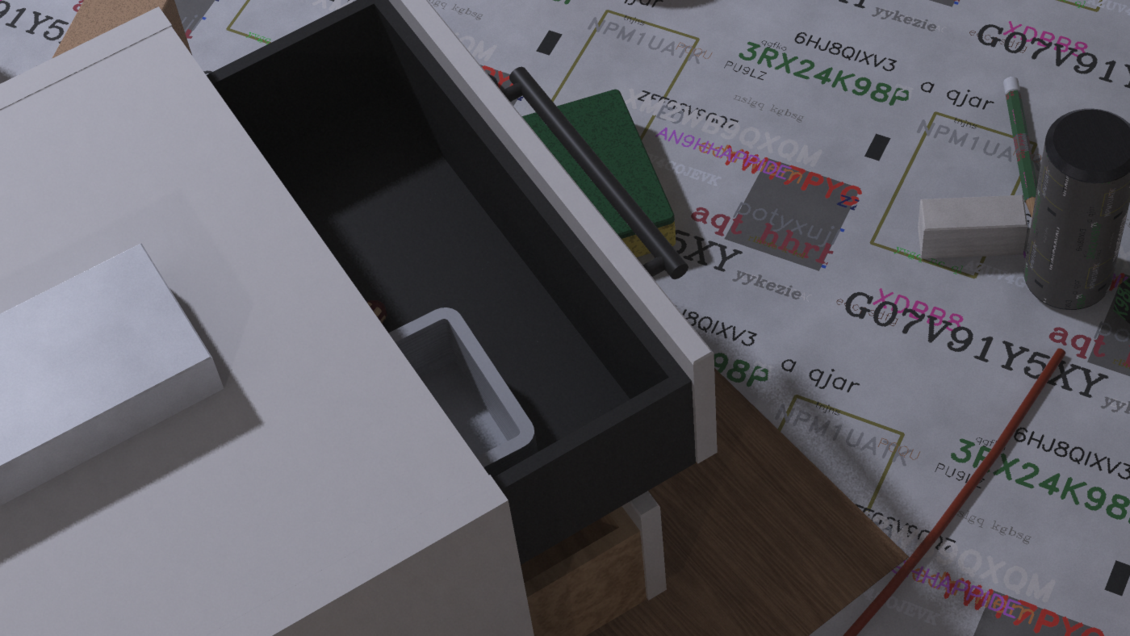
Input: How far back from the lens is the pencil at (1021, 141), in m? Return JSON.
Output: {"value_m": 1.41}
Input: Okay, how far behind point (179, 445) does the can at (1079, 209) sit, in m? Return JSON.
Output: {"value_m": 0.21}
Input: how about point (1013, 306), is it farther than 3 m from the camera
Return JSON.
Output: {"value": false}
